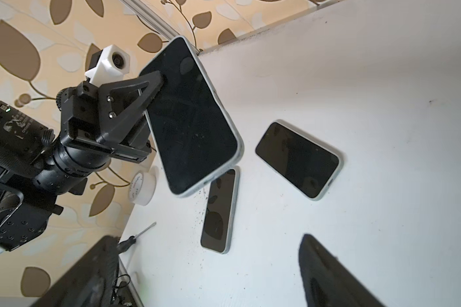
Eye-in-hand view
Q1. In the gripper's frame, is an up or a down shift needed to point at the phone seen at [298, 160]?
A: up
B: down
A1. B

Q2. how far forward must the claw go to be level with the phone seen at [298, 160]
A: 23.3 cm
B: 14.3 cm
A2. A

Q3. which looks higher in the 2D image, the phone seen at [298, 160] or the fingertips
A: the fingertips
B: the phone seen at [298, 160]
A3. B

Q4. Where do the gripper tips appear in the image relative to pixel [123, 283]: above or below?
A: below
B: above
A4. B

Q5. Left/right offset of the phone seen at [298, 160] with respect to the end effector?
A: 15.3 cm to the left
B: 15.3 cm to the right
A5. B

